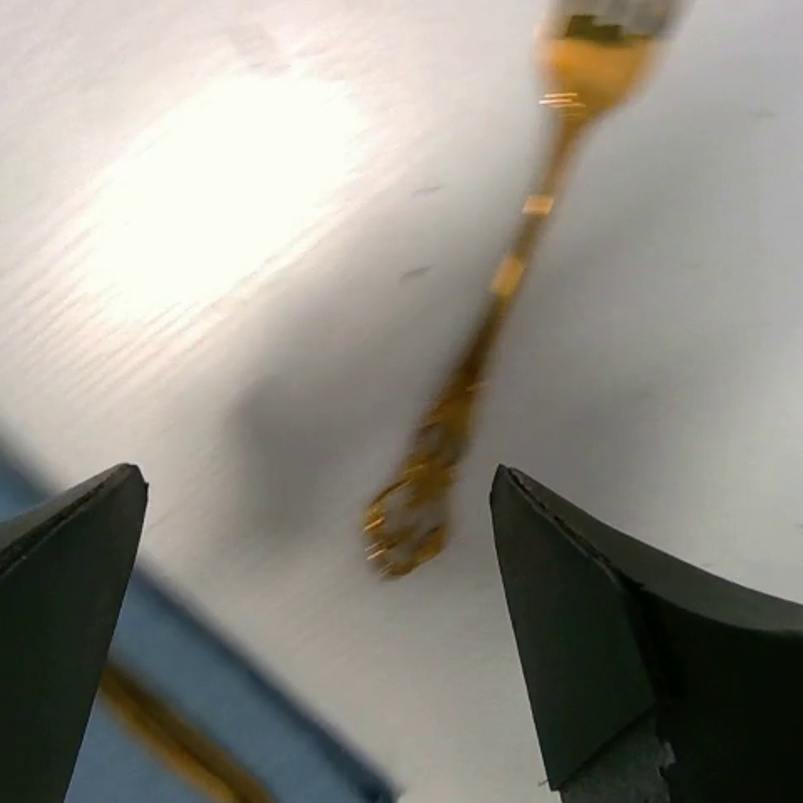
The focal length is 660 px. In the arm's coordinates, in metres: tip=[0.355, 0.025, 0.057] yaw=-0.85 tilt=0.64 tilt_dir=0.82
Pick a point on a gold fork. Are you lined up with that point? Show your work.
Gold fork: pixel (599, 46)
Going straight down, the gripper lands at: (335, 429)
Error right in the picture: about 0.066 m
Error up in the picture: about 0.102 m
Picture right, in the arm's axes = (cos(yaw), sin(yaw)) = (cos(-0.85), sin(-0.85)) = (0.660, -0.751)
Picture up, in the arm's axes = (-sin(yaw), cos(yaw)) = (0.751, 0.660)
Move = error right * picture right + error up * picture up = 0.066 * (0.660, -0.751) + 0.102 * (0.751, 0.660) = (0.120, 0.018) m
New position = tip + move = (0.355, 0.025) + (0.120, 0.018) = (0.475, 0.043) m
Distance to move = sqrt(0.120^2 + 0.018^2) = 0.121 m
Lined up (within 0.02 m)? 0.121 >= 0.02, so no
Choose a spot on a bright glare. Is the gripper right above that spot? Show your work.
Bright glare: pixel (241, 168)
Going straight down, the gripper lands at: (335, 429)
Error right in the picture: about -0.025 m
Error up in the picture: about 0.073 m
Picture right, in the arm's axes = (cos(yaw), sin(yaw)) = (cos(-0.85), sin(-0.85)) = (0.660, -0.751)
Picture up, in the arm's axes = (-sin(yaw), cos(yaw)) = (0.751, 0.660)
Move = error right * picture right + error up * picture up = -0.025 * (0.660, -0.751) + 0.073 * (0.751, 0.660) = (0.038, 0.067) m
New position = tip + move = (0.355, 0.025) + (0.038, 0.067) = (0.393, 0.092) m
Distance to move = sqrt(0.038^2 + 0.067^2) = 0.077 m
Lined up (within 0.02 m)? 0.077 >= 0.02, so no
